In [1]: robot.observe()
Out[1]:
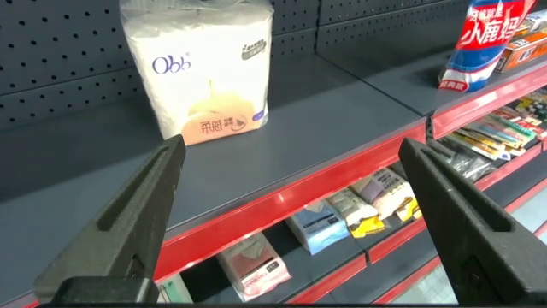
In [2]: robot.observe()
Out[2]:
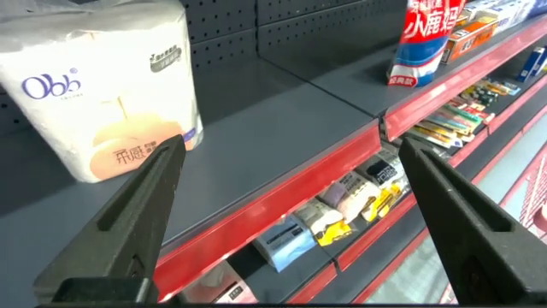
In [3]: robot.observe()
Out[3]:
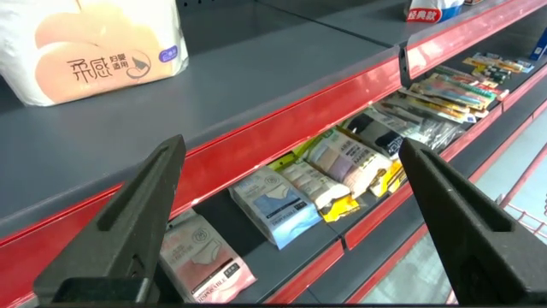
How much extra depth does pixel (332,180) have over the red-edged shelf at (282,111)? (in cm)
43.8 cm, approximately.
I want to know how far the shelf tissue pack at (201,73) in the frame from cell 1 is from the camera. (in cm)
I'd say 33.7 cm.
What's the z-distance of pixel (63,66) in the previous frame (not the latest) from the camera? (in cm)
I'd estimate 23.9 cm.
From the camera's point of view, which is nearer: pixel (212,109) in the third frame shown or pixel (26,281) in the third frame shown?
Pixel (26,281) in the third frame shown is closer to the camera.
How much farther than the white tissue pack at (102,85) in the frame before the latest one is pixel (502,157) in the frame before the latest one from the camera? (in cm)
By about 133.7 cm.
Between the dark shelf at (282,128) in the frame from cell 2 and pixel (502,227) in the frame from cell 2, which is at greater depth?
The dark shelf at (282,128) in the frame from cell 2.
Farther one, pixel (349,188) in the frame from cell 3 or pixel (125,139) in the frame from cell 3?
It would be pixel (349,188) in the frame from cell 3.
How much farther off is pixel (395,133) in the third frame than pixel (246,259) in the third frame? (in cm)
That's about 13.3 cm.
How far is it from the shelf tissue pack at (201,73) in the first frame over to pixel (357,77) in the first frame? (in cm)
I'd say 33.5 cm.
